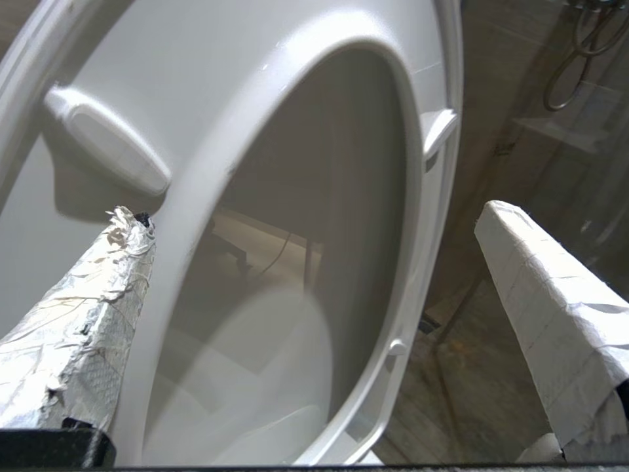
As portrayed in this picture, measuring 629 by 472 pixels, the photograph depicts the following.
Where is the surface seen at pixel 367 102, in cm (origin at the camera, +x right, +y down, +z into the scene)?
(2.8, -7.3, 23.7)

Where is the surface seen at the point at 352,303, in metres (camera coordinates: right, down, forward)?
(0.029, 0.054, 0.340)

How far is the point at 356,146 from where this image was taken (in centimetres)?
25.8

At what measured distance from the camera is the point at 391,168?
10.92 inches

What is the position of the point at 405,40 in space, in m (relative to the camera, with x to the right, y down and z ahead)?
(0.046, -0.100, 0.222)

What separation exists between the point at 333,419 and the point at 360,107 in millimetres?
270

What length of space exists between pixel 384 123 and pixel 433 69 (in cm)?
4.1

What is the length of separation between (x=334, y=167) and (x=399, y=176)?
4.8 centimetres

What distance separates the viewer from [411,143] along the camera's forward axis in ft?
0.86

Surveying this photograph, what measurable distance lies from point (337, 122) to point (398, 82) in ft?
0.12

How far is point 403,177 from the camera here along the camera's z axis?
0.28 meters

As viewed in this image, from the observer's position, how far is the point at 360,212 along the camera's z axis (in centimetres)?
29.4

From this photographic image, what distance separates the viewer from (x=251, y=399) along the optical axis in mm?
299

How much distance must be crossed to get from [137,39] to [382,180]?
0.19m

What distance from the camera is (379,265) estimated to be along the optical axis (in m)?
0.33

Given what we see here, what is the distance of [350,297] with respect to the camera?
33.5cm

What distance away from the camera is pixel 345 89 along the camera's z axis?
0.730 feet
